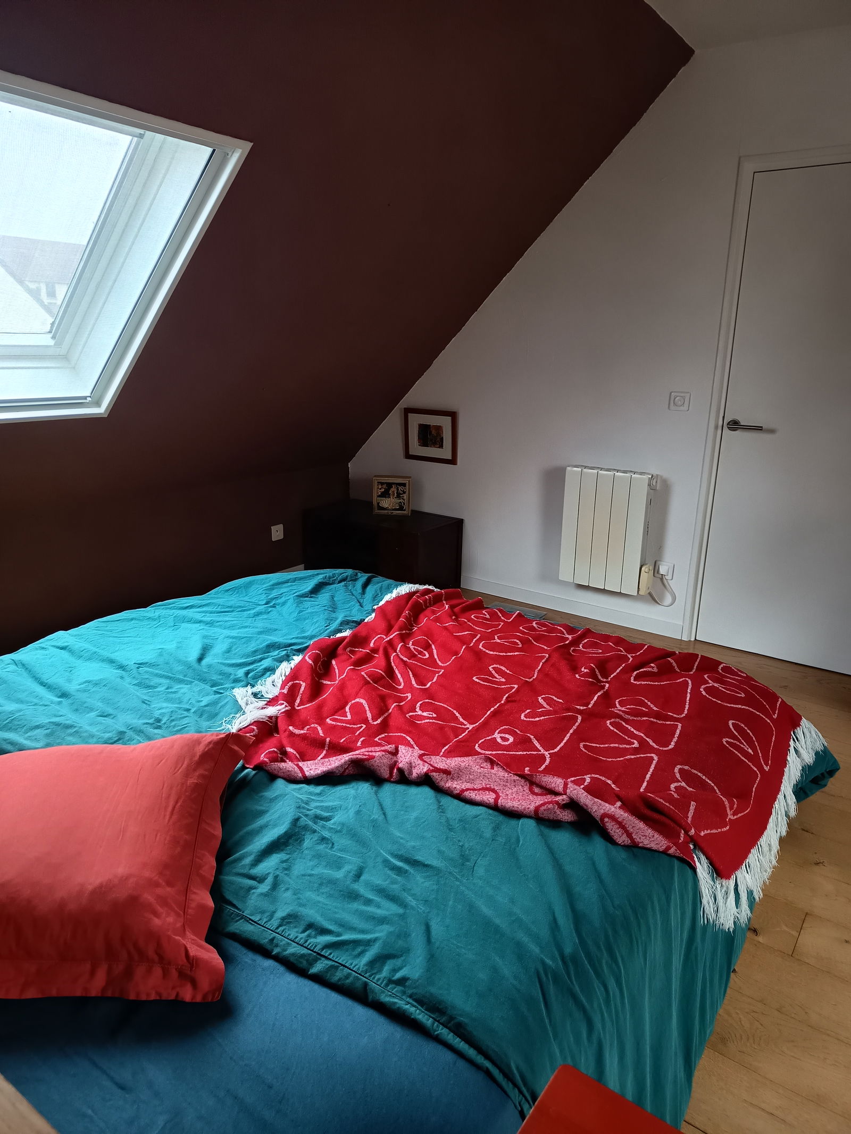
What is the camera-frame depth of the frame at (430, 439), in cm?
445.1
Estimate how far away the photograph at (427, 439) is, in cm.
445.1
